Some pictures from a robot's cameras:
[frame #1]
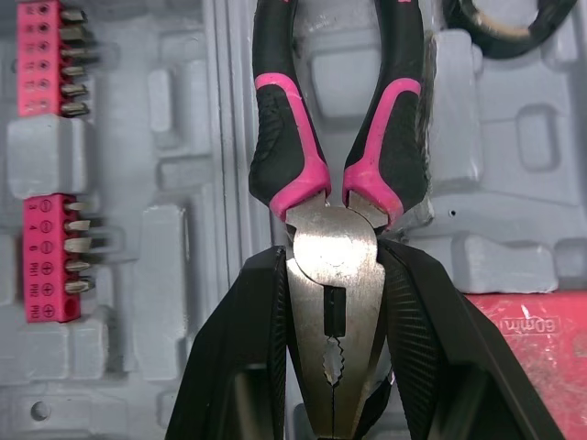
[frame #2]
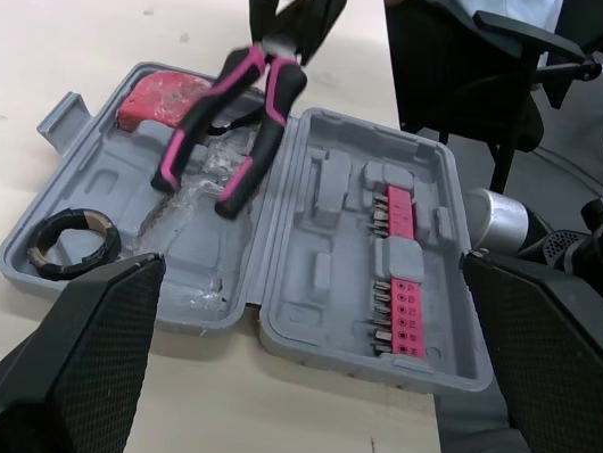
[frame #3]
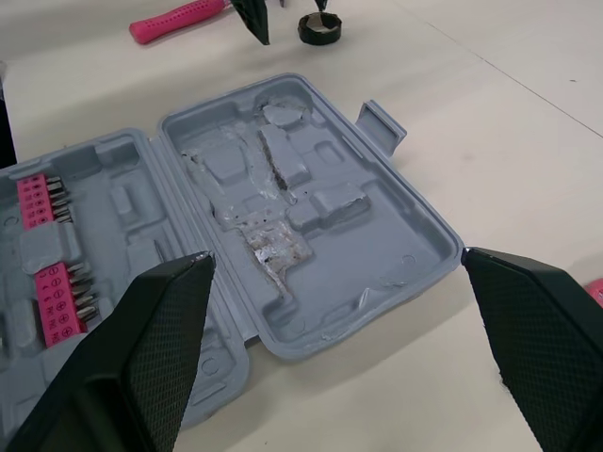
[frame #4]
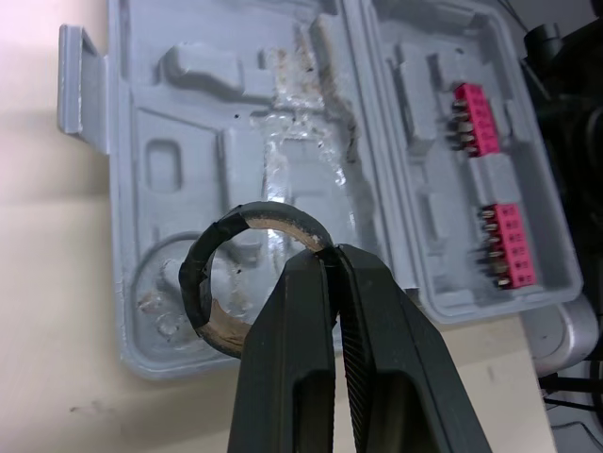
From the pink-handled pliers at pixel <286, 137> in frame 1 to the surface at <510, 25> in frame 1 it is 3.8 in.
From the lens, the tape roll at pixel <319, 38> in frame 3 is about 13.9 in away.
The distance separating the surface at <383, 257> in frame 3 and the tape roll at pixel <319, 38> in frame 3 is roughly 9.6 in.
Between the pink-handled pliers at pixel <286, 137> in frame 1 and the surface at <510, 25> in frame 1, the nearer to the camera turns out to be the pink-handled pliers at pixel <286, 137> in frame 1.
